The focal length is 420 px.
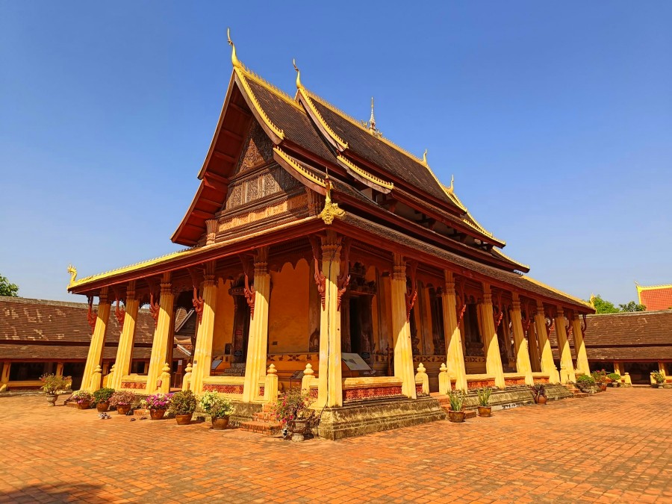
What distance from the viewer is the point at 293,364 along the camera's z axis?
40.5 ft

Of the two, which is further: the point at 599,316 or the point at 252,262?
the point at 599,316

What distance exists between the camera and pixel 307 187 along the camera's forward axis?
11.6m

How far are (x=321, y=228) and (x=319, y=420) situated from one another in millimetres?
3776

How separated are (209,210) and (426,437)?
10.8 m

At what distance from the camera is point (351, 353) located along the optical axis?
41.0 feet

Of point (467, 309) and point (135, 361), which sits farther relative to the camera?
point (135, 361)

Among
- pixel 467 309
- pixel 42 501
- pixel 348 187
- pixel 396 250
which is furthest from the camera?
pixel 467 309

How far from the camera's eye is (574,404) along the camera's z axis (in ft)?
47.8

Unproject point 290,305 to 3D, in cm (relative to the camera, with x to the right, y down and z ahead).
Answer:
(-147, 172, 1338)

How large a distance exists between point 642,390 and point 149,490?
25.3m

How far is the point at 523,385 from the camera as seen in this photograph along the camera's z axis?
50.3 ft

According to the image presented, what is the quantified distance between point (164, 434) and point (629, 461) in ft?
27.0

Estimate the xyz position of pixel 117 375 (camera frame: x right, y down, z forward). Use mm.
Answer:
(-7562, 4266, 14508)

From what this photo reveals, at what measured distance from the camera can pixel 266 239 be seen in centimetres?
984

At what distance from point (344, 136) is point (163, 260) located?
25.3 feet

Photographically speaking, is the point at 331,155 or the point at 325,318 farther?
the point at 331,155

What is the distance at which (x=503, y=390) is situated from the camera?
13914 millimetres

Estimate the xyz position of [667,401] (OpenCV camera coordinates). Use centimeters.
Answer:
(1241, 560, 1570)

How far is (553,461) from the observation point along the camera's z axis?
6.07 meters

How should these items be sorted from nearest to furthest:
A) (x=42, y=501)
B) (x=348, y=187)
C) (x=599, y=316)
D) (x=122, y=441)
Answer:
(x=42, y=501) < (x=122, y=441) < (x=348, y=187) < (x=599, y=316)

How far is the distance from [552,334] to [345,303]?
960 inches

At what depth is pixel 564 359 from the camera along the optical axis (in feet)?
65.3
